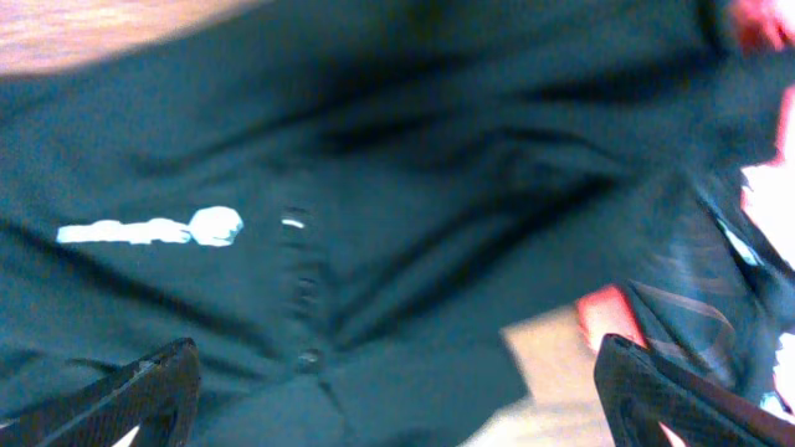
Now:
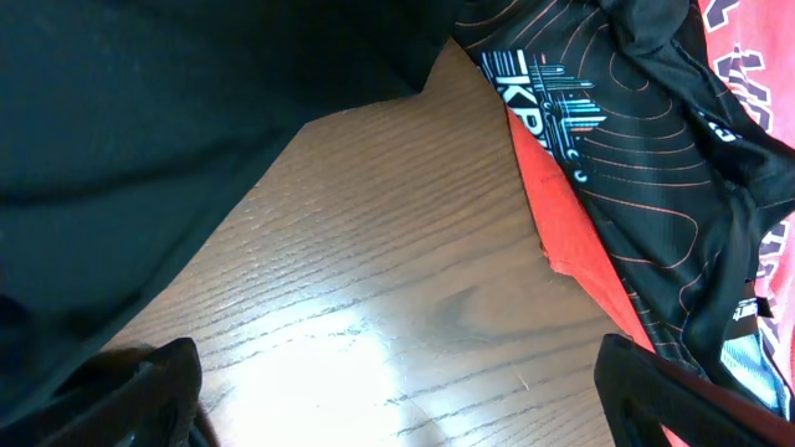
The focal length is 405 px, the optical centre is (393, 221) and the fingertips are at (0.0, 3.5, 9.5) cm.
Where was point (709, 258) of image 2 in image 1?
[737, 349]
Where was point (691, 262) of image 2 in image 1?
[719, 349]
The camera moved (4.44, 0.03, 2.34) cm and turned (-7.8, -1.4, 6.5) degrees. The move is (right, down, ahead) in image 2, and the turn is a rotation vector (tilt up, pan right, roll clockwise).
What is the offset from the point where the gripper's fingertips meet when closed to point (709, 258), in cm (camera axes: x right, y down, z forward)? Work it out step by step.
In image 1: (737, 349)
Lens distortion: small
Without the rotation = (737, 349) rotated by (7.8, 1.4, -6.5) degrees = (754, 253)
Shift in x = 754 - 709 = 45 px
Pixels from centre = 754 - 393 = 361 px
Depth = (focal length × move right - pixels from centre × move ahead) / shift = (405 × 4.44 - 361 × 2.34) / 45 = (1798.2 - 844.74) / 45 = 953.46 / 45 = 21.2 cm
Right of the camera ≈ 16.8 cm
Down from the camera ≈ 2.0 cm
Offset = (right, down, depth) - fingertips = (16.8, 2.0, 21.2) - (0.0, 3.5, 9.5) = (16.8, -1.5, 11.7) cm
If I closed now, would that point be between the fingertips? no
